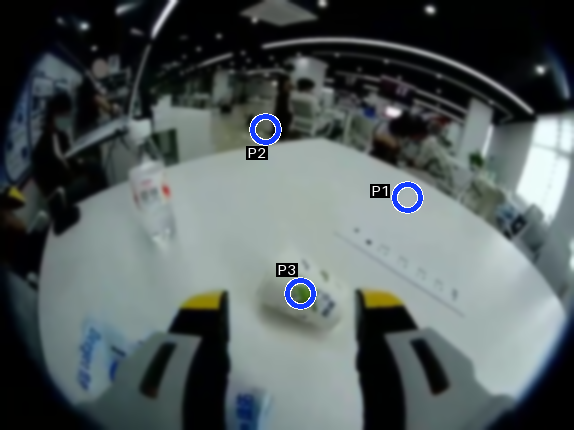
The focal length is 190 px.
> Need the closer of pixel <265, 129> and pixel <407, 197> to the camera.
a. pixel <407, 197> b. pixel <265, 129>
a. pixel <407, 197>
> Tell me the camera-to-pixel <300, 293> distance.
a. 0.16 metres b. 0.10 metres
a. 0.16 metres
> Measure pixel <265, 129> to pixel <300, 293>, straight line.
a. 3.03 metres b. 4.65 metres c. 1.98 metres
b. 4.65 metres
